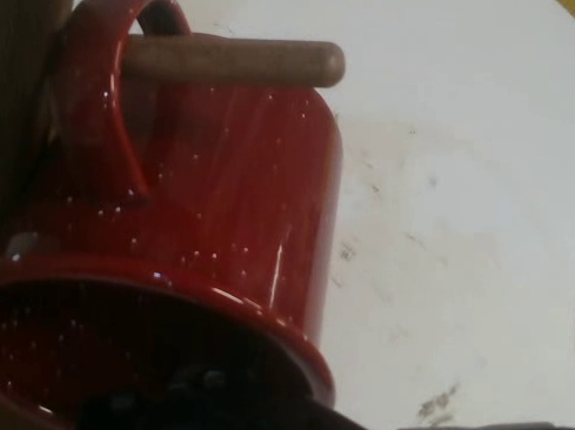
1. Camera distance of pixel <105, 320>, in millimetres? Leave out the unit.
219
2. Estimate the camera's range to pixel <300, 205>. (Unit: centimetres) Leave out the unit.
18.1
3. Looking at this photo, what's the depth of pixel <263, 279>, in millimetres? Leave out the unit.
161
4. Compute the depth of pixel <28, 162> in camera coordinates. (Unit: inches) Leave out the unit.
6.9
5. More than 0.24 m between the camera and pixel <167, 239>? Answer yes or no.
No
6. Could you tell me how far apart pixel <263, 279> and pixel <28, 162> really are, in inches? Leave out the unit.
2.6
